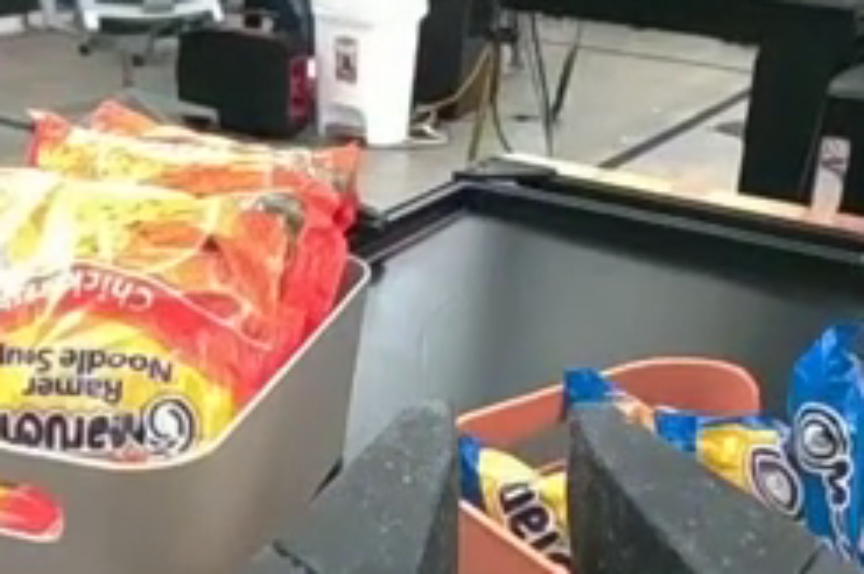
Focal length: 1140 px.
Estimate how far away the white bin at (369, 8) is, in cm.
443.2
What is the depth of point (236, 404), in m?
0.376
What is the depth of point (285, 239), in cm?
39.6
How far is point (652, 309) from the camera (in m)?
0.661
